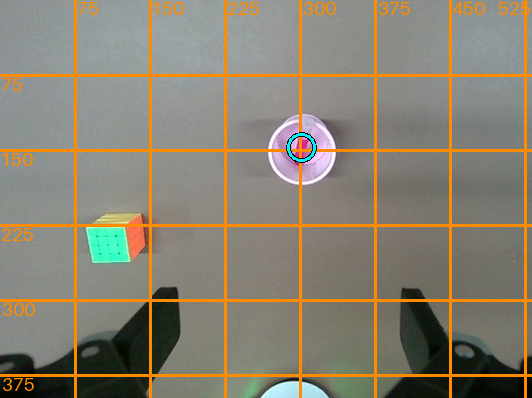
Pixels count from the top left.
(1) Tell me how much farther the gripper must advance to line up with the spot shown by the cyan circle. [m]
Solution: approx. 0.387 m
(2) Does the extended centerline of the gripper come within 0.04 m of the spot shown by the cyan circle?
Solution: nope
